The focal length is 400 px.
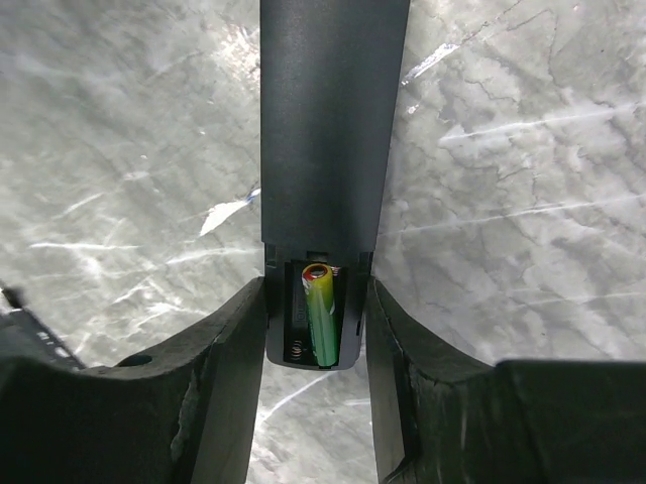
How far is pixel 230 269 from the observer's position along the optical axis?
15.9 centimetres

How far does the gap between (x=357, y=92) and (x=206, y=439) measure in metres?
0.092

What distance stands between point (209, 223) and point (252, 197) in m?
0.022

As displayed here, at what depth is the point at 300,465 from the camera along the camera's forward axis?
0.645 feet

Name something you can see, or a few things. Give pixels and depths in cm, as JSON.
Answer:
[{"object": "black remote control", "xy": [333, 131], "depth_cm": 11.5}]

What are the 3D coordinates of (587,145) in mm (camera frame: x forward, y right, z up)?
(120, 79, 29)

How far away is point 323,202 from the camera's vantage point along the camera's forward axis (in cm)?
12.4

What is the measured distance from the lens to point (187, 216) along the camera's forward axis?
0.153 meters

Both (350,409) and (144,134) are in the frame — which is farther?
(350,409)

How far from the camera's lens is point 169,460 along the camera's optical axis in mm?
62

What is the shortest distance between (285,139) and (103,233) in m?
0.096

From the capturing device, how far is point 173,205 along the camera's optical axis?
152 millimetres

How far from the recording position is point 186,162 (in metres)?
0.144

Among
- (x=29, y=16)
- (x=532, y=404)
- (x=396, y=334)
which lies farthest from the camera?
(x=29, y=16)

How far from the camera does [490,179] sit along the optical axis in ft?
0.422

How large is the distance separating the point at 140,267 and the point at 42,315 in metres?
0.065

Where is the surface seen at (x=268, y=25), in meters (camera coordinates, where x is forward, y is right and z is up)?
(0.106, -0.017, 0.058)

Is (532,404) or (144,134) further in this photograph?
(144,134)
